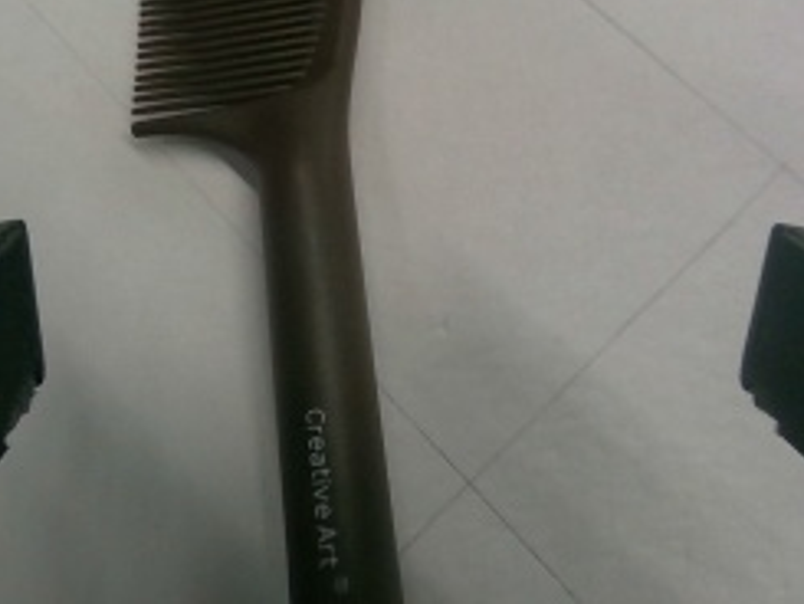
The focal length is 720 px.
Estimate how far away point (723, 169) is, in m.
0.149
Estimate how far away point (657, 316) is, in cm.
14.2
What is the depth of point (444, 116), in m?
0.155
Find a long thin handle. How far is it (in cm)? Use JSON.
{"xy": [342, 546], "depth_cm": 11.9}
